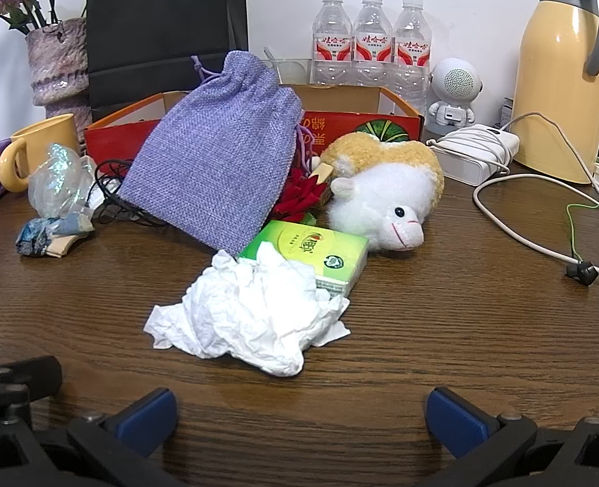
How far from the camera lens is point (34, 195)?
0.286 m

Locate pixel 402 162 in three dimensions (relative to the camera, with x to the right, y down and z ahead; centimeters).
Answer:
(7.3, -5.9, 26.6)

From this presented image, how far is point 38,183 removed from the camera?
11.15 inches

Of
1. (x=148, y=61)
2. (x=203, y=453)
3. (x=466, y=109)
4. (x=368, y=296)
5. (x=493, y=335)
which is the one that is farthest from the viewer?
(x=466, y=109)

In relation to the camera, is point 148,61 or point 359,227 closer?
point 359,227

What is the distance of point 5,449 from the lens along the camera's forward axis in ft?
0.192

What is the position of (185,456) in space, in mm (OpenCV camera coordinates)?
(-45, 81, 128)

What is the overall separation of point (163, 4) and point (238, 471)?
602 mm

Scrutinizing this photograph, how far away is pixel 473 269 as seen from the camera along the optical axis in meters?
0.241

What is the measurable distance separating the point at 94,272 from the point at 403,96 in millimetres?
530

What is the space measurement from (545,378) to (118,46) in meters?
0.666

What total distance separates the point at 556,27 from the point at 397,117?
11.89 inches

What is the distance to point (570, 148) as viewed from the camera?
406 mm

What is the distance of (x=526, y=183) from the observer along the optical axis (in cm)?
40.0

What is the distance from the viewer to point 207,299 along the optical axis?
0.163 meters

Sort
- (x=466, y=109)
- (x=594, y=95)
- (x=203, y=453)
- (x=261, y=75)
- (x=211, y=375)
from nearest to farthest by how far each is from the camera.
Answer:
(x=203, y=453)
(x=211, y=375)
(x=261, y=75)
(x=594, y=95)
(x=466, y=109)

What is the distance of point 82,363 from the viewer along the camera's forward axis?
16.8 centimetres

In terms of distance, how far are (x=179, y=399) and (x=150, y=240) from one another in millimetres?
152

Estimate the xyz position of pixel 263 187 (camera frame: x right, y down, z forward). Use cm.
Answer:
(-2.3, -3.6, 24.9)

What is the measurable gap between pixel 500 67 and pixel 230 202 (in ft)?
1.933

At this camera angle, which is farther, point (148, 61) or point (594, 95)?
point (148, 61)

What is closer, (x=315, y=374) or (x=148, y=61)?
(x=315, y=374)

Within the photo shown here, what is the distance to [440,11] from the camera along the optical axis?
536mm
